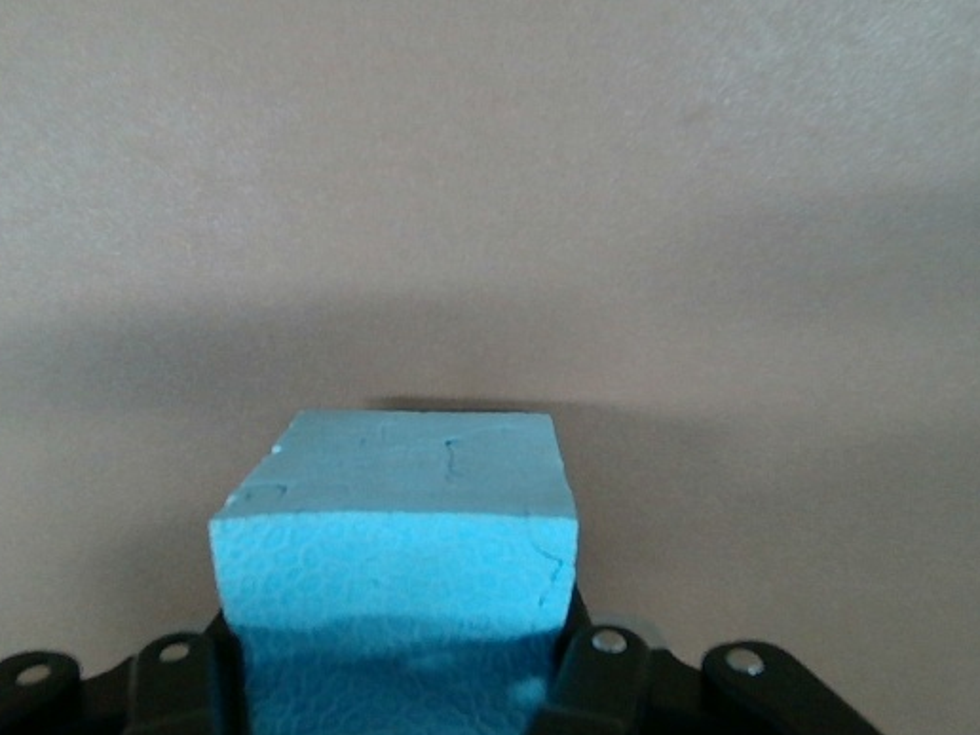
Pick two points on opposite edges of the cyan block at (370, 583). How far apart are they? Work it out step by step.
Physical size ≈ 5.5 cm
Opposite edges: (217, 583), (572, 583)
Size in the image = 572 - 217 = 355 px
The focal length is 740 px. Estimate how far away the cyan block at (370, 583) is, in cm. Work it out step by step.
Depth = focal length × physical size / size in the image = 740 × 5.5 / 355 = 11.5 cm
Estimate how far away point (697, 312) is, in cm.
18.0
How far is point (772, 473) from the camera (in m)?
0.183
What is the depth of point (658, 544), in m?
0.188
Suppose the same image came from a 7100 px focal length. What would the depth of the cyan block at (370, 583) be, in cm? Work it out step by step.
Depth = focal length × physical size / size in the image = 7100 × 5.5 / 355 = 110.0 cm
